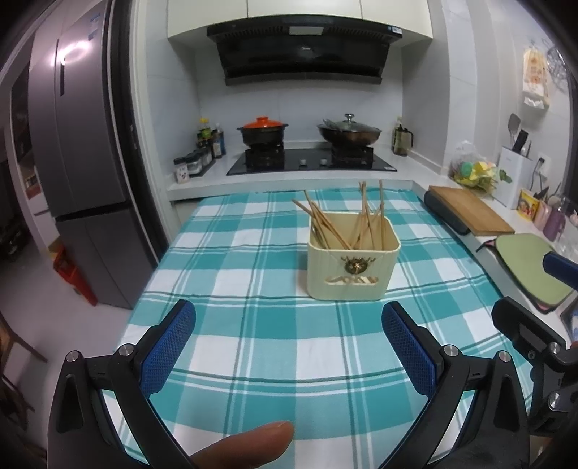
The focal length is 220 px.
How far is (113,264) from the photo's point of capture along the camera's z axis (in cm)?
99.1

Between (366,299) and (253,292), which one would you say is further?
(253,292)

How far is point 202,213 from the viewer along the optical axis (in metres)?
0.74

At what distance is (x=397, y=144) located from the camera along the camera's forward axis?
1.14 m

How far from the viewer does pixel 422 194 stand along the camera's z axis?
724 mm

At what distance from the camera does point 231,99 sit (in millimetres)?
1098

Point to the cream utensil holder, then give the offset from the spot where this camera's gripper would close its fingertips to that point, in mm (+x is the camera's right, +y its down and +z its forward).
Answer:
(352, 267), offset (108, 12, 225)

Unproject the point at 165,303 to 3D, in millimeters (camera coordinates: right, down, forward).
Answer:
(-261, 139, 413)

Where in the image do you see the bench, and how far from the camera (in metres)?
(253,346), 0.338 metres

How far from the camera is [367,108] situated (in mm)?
1124

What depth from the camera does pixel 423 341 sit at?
0.229ft

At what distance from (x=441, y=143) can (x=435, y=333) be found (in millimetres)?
920

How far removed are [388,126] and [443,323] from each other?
4.153ft

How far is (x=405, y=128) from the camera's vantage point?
105.8 centimetres

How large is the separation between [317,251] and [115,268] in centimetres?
124.0

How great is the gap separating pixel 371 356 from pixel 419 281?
220mm

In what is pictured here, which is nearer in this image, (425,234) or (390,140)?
(425,234)

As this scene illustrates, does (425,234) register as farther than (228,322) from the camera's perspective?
Yes

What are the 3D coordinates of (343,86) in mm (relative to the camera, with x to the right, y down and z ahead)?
(327, -891, 1056)
